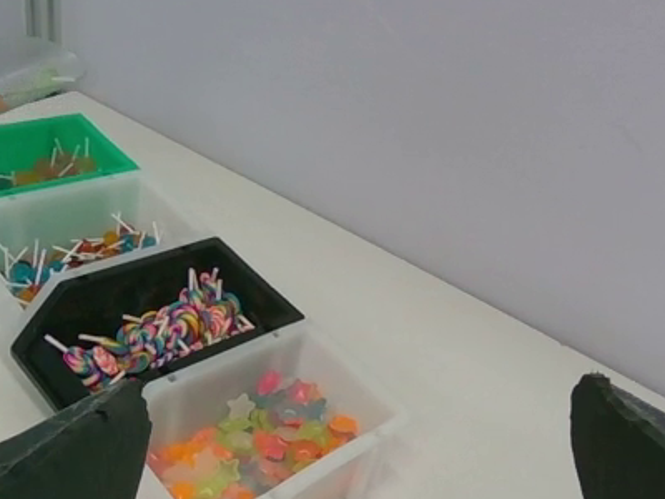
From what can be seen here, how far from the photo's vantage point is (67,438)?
109 mm

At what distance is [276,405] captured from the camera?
53.8cm

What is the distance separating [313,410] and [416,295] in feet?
0.80

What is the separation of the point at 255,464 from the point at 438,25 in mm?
419

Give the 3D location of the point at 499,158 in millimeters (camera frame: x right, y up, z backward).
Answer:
(159, 85, -682)

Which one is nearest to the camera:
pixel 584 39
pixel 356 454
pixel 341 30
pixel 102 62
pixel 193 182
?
pixel 356 454

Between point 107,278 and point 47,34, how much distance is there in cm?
52.9

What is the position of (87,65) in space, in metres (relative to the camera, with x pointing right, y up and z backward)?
(-0.314, 0.234, -0.958)

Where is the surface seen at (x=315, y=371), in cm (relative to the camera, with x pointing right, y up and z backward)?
(-1.3, -9.4, -54.6)

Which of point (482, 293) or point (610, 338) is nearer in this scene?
point (610, 338)

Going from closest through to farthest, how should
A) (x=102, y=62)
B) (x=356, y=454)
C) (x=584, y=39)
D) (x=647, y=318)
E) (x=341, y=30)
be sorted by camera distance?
(x=356, y=454), (x=584, y=39), (x=647, y=318), (x=341, y=30), (x=102, y=62)

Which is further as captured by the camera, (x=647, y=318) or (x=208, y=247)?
(x=647, y=318)

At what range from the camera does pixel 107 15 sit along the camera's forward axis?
2.952ft

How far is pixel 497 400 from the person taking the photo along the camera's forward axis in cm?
63.3

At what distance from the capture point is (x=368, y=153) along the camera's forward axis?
30.08 inches

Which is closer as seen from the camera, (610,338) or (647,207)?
(647,207)

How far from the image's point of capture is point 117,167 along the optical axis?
707 millimetres

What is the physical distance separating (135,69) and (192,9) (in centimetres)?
13.1

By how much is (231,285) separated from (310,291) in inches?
5.24

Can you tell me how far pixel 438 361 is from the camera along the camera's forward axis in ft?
2.17

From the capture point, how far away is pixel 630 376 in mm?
689

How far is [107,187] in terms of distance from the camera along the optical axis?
66.9 cm

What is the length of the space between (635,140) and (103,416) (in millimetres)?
579
